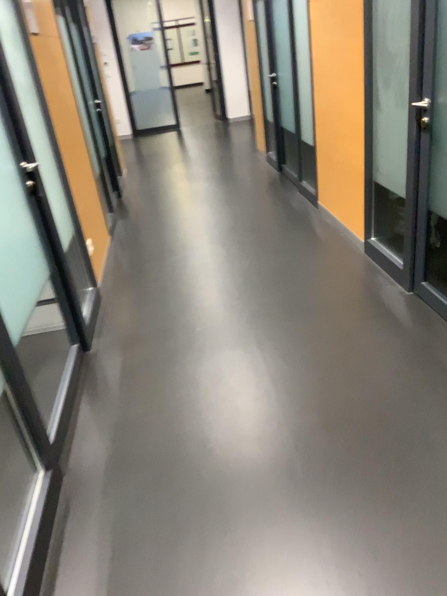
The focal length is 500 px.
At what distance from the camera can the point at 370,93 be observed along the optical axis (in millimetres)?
2979

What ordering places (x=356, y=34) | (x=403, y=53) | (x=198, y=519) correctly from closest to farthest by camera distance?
(x=198, y=519) → (x=403, y=53) → (x=356, y=34)

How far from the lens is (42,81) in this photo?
2705 mm

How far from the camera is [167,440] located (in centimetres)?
201

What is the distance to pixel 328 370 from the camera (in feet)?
7.46

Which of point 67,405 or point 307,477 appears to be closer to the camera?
point 307,477

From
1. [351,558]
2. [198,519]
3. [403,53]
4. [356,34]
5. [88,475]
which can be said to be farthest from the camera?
[356,34]

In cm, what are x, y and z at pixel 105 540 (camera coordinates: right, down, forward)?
(-38, 81, 162)

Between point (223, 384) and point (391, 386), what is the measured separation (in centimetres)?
73

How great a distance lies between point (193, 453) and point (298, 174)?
351cm

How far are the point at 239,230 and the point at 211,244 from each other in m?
0.32

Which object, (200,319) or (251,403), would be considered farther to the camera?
(200,319)

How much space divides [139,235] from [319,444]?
2.87 m

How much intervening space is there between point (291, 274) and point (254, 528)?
6.14 feet

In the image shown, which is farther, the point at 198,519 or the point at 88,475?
the point at 88,475

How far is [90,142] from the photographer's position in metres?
3.75

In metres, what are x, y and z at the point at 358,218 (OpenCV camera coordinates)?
(0.95, -0.51, 3.46)

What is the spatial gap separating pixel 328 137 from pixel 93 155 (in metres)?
1.73

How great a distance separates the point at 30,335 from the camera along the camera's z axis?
2.91m

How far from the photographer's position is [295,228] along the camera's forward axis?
156 inches

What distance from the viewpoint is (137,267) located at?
368cm

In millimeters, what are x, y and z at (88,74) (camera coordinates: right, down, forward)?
(-1112, -1802, 4133)

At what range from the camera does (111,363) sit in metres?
2.58
